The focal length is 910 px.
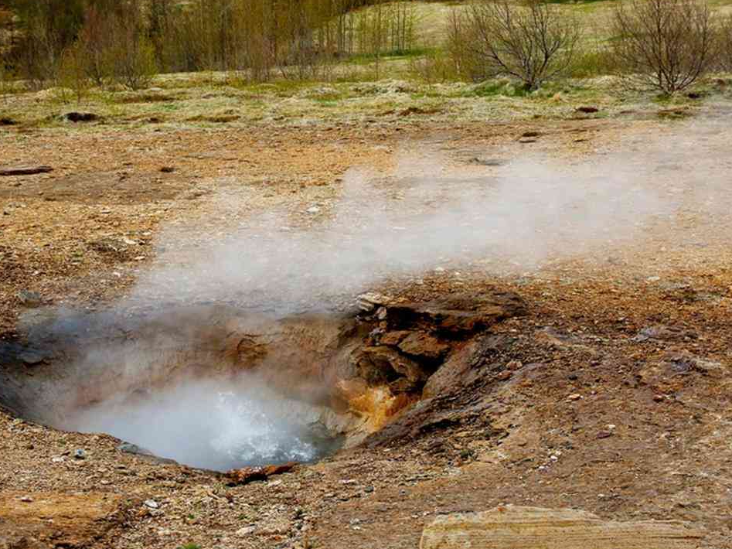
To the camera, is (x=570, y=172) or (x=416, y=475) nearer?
(x=416, y=475)

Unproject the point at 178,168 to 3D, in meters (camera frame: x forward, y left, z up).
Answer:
(10.92, 2.29, 1.30)

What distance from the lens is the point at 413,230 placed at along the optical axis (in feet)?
25.3

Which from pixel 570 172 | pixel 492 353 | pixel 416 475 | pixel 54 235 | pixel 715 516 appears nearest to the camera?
pixel 715 516

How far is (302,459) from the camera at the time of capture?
5.36 metres

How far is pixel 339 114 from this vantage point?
15922 millimetres

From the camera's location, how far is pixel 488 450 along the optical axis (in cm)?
421

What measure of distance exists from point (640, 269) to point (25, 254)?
15.4 ft

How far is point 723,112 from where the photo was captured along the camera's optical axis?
14299 mm

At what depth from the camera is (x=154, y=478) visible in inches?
163

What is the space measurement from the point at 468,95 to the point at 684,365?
14.1 m

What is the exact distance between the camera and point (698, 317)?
560 cm

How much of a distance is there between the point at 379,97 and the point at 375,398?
45.0 feet

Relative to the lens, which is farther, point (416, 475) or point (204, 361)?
point (204, 361)

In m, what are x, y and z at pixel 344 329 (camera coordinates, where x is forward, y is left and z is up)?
(6.05, 0.15, -0.36)

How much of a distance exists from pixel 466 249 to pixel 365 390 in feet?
6.11

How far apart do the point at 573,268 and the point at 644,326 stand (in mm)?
1168

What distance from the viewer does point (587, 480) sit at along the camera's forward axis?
3.75 m

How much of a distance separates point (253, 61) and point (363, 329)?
65.1ft

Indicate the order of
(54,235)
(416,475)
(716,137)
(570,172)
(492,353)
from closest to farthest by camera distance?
(416,475)
(492,353)
(54,235)
(570,172)
(716,137)

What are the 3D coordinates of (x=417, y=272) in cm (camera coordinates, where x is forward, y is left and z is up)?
(662, -37, 2)

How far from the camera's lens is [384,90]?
19.8 m

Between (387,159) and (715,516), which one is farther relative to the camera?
(387,159)
